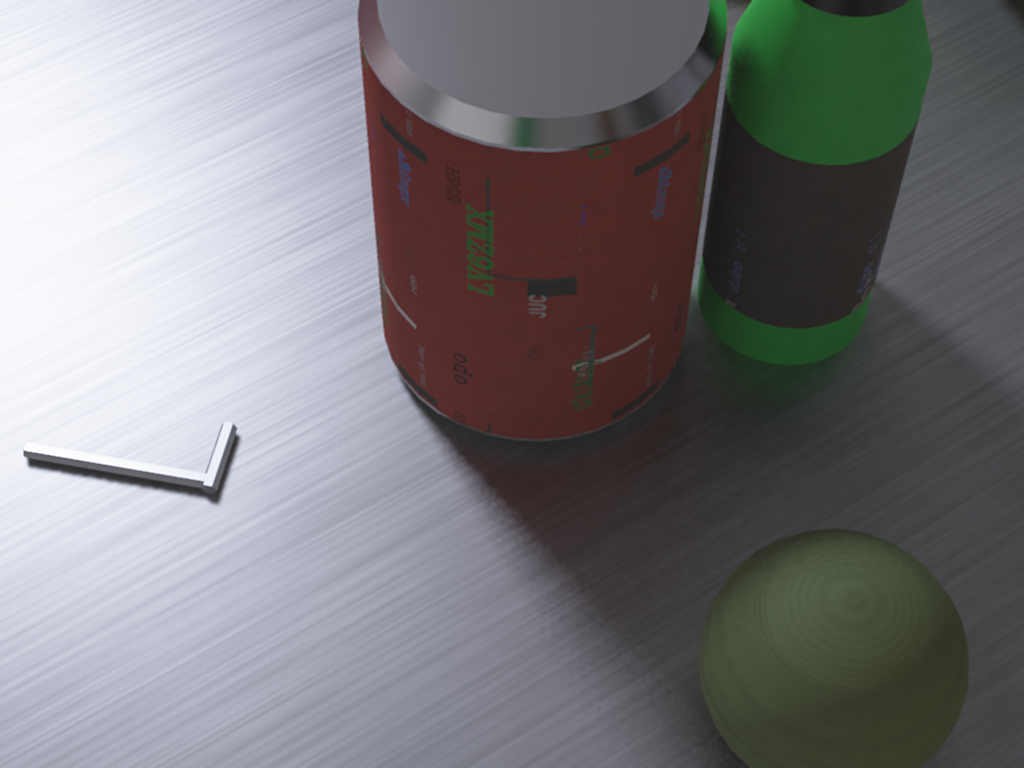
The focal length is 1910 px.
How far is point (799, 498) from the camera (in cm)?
44.2
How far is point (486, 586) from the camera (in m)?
0.428
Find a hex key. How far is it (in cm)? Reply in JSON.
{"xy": [145, 469], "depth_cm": 44.1}
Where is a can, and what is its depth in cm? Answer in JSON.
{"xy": [538, 199], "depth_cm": 37.4}
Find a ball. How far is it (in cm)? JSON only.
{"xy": [833, 655], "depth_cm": 36.2}
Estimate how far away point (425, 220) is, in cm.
39.2
